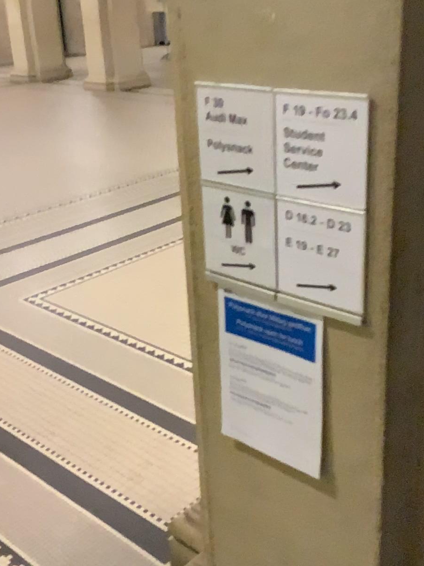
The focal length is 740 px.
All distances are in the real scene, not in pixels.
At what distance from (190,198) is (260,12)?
20.3 inches

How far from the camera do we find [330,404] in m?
1.61

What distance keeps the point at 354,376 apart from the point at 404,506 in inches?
15.2

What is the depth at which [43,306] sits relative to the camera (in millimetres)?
4926

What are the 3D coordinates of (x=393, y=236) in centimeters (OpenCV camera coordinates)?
(34, -9, 139)

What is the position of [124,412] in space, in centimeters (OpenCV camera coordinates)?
(-44, 65, 374)

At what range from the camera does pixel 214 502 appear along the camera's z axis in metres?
2.03

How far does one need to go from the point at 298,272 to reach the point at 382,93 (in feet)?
1.37

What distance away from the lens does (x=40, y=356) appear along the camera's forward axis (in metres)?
4.32

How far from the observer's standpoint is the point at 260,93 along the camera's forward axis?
1459 mm

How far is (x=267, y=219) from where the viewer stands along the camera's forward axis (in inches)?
61.0

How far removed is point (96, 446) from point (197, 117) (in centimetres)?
224

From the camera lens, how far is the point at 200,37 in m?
1.53

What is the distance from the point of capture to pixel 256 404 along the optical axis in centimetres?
175

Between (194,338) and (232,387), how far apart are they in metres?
0.24

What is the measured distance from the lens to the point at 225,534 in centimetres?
204

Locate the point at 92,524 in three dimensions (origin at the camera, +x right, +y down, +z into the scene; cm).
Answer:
(-48, 97, 300)
